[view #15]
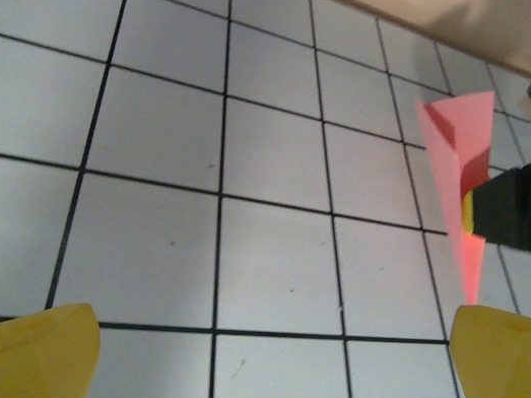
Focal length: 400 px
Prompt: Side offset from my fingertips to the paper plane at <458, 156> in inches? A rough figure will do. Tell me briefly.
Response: Should be 6 inches to the right.

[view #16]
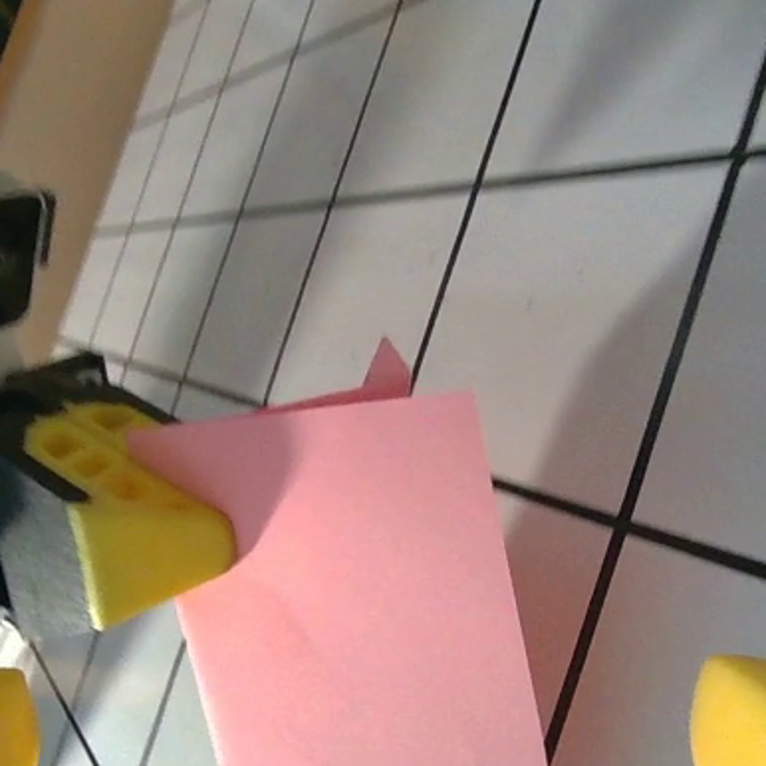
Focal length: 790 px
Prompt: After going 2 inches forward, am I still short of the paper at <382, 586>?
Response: Yes

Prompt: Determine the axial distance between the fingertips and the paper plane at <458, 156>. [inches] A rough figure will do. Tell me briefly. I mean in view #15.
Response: About 9 inches along the axis.

